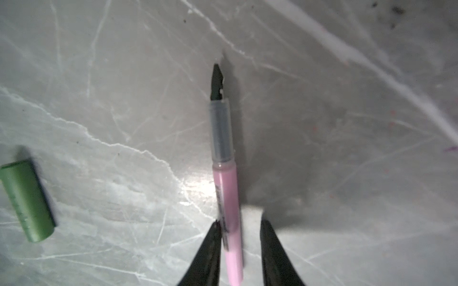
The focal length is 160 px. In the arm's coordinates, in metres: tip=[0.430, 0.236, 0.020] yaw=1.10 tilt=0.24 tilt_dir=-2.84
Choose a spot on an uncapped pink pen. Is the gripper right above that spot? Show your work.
Uncapped pink pen: at (224, 178)
Going straight down, the gripper lands at: (237, 229)
Error right in the picture: about -0.004 m
Error up in the picture: about 0.036 m
Picture right, in the arm's axes = (cos(yaw), sin(yaw)) = (cos(1.10), sin(1.10)) = (0.454, 0.891)
Picture up, in the arm's axes = (-sin(yaw), cos(yaw)) = (-0.891, 0.454)
Move = error right * picture right + error up * picture up = -0.004 * (0.454, 0.891) + 0.036 * (-0.891, 0.454) = (-0.034, 0.013) m
Target = tip + move = (0.430, 0.236) + (-0.034, 0.013) = (0.396, 0.249) m
Distance to move = sqrt((-0.034)^2 + 0.013^2) = 0.036 m
Lined up (within 0.02 m)? 0.036 >= 0.02, so no
